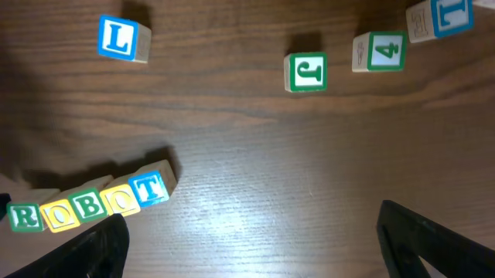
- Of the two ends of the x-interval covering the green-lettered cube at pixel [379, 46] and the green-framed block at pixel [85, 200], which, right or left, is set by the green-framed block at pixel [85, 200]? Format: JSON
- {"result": "left"}
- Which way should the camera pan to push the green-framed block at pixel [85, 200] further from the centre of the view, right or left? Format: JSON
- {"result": "right"}
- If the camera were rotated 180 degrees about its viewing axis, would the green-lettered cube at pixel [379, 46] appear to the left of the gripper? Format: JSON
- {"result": "yes"}
